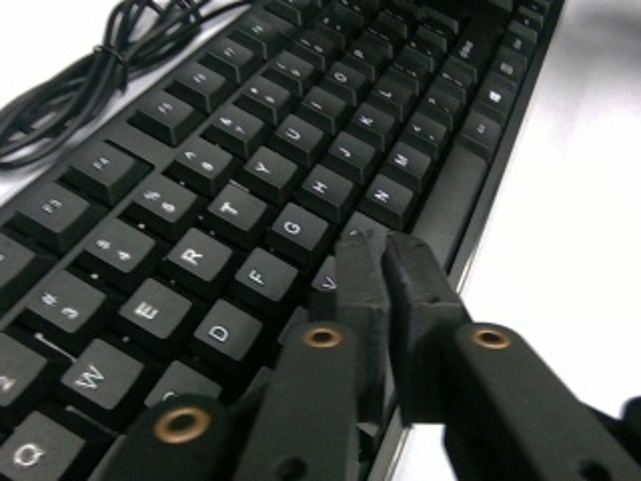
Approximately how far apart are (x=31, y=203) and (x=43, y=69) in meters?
0.086

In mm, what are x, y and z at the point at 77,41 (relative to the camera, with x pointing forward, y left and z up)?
(189, 103, 85)

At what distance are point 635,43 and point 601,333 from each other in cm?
22.0

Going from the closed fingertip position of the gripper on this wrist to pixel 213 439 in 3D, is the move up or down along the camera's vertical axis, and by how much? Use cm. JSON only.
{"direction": "down", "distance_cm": 1.7}

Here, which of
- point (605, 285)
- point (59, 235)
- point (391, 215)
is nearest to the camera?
point (59, 235)

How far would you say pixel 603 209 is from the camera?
188 millimetres

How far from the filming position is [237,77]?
0.540 feet

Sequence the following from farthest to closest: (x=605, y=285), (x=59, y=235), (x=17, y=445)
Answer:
(x=605, y=285) > (x=59, y=235) > (x=17, y=445)

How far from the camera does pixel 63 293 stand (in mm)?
112

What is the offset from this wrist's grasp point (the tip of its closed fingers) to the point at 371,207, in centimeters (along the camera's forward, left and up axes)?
(3.2, -0.2, 1.8)

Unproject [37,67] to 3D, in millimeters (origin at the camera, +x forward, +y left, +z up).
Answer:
(178, 113, 69)

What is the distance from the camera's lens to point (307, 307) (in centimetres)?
12.2

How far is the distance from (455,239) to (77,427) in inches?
4.69

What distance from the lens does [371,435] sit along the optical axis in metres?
0.105

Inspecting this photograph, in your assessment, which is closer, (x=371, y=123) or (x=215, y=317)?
(x=215, y=317)

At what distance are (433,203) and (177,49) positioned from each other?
0.431 ft

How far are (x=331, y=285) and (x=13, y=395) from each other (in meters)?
0.080

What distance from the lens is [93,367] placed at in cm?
10.5

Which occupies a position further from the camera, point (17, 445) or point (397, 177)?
point (397, 177)

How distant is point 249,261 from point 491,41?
170mm

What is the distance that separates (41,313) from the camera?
4.30 inches

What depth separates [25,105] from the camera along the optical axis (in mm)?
154

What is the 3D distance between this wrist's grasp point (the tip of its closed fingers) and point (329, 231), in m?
0.029

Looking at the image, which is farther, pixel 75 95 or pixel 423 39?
pixel 423 39

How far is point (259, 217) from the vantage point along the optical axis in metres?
0.134

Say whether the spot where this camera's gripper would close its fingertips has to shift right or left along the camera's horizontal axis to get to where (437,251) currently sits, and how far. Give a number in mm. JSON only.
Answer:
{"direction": "right", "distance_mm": 24}

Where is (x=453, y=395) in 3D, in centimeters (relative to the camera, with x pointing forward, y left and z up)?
(6.8, -2.1, -2.5)
